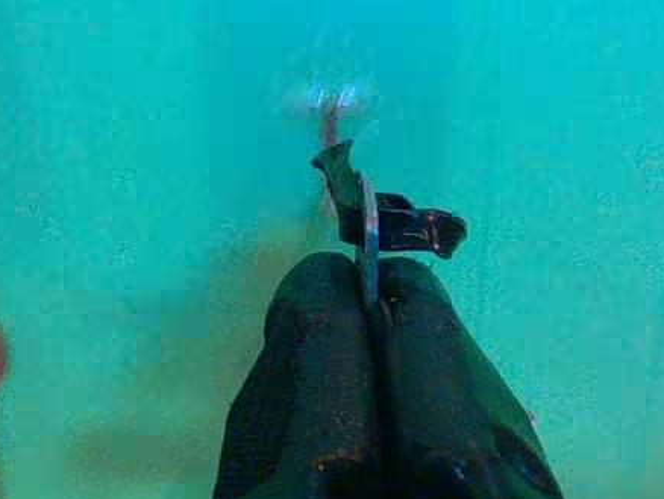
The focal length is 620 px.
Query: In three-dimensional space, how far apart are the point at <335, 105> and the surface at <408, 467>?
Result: 9.0 centimetres
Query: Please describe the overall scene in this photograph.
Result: Two dark gripper fingers extend upward from the bottom of the image and pinch a thin metallic piece with dark, curved parts attached to it. Behind them is a mostly plain turquoise surface with a bright reflection near the top. A small reddish patch is visible at the left edge.
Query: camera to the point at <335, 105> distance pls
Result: 13.5 centimetres
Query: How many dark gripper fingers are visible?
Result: Two dark gripper fingers are visible.
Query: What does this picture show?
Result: The picture shows a dark gripper holding a small object with a thin metallic strip and dark, curved parts in front of a turquoise background.
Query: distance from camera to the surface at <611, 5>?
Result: 13.5 centimetres
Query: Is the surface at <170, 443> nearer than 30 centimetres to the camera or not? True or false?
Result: True
